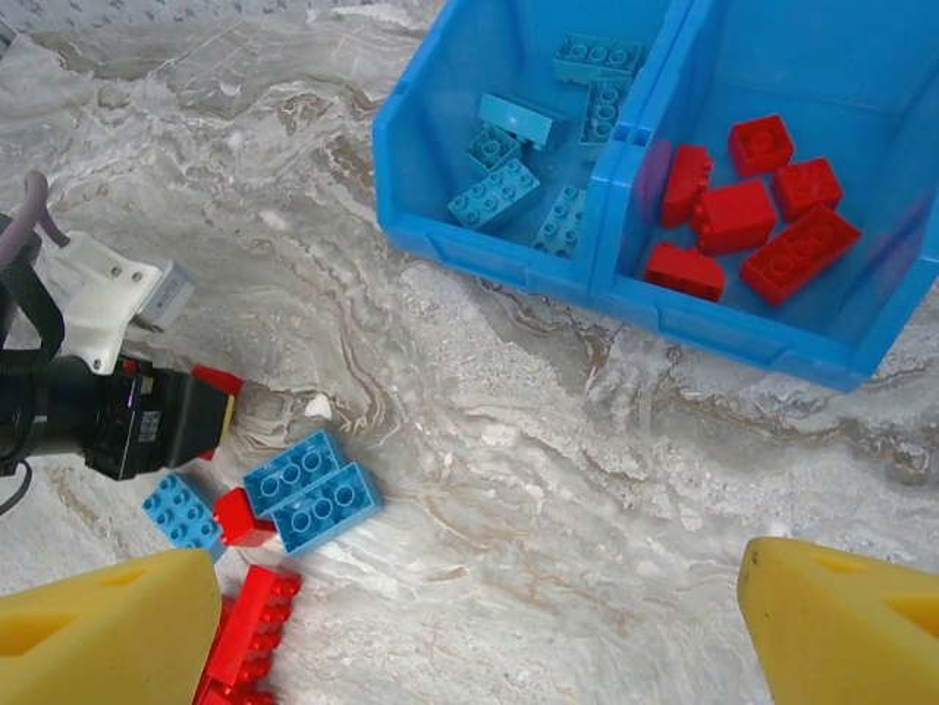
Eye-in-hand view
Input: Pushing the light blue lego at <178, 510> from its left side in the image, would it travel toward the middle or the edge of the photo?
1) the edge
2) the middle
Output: 2
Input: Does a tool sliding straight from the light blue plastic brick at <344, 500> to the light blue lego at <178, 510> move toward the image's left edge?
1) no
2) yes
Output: 2
